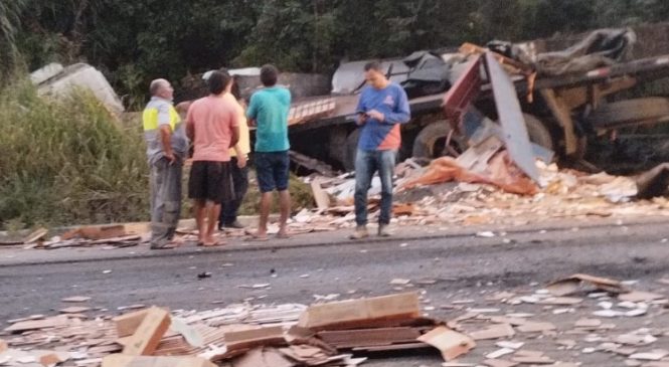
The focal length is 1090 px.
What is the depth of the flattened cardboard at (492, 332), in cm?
627.7
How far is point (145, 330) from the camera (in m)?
5.957
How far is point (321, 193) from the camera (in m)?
14.766
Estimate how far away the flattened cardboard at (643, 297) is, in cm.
705.1
